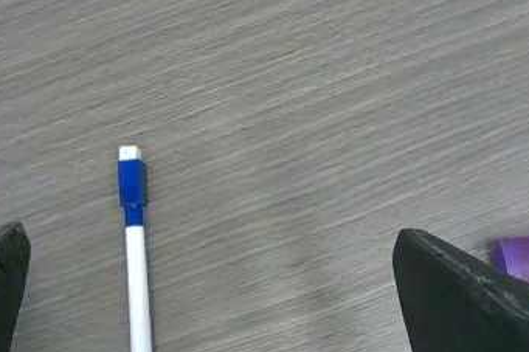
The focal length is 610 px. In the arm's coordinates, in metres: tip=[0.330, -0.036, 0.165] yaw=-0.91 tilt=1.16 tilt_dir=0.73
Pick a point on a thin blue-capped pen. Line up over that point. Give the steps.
Thin blue-capped pen: pixel (137, 286)
Going straight down, the gripper lands at: (265, 286)
Error right in the image ~ -0.060 m
Error up in the image ~ 0.000 m
Image right, in the arm's axes = (cos(yaw), sin(yaw)) = (cos(-0.91), sin(-0.91)) = (0.614, -0.790)
Image up, in the arm's axes = (-sin(yaw), cos(yaw)) = (0.790, 0.614)
Move = error right * image right + error up * image up = -0.060 * (0.614, -0.790) + 0.000 * (0.790, 0.614) = (-0.037, 0.047) m
Target = tip + move = (0.330, -0.036) + (-0.037, 0.047) = (0.293, 0.011) m
Length of the move = sqrt((-0.037)**2 + 0.047**2) = 0.060 m
Lined up to begin with (within 0.02 m)? 0.060 >= 0.02, so no
